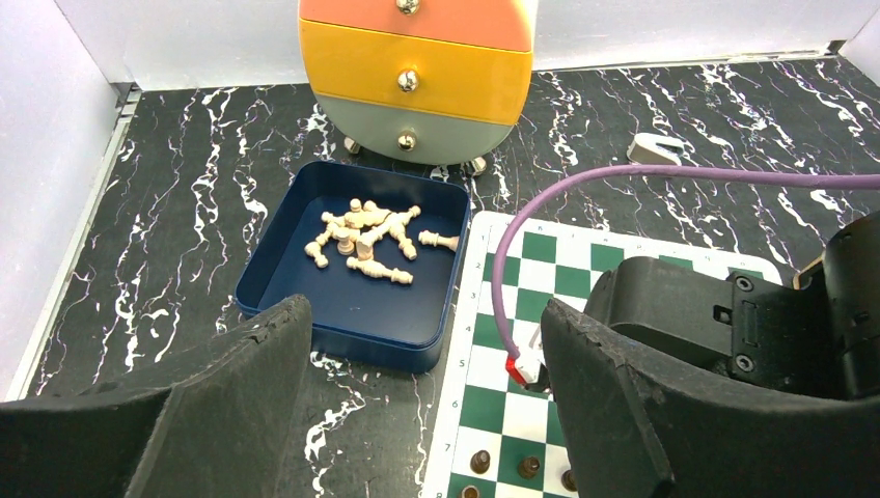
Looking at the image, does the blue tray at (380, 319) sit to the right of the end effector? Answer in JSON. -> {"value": false}
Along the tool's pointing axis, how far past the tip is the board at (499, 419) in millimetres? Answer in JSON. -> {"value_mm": 53}
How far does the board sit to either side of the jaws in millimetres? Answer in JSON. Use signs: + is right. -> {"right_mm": 60}
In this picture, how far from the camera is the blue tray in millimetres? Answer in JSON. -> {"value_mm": 432}
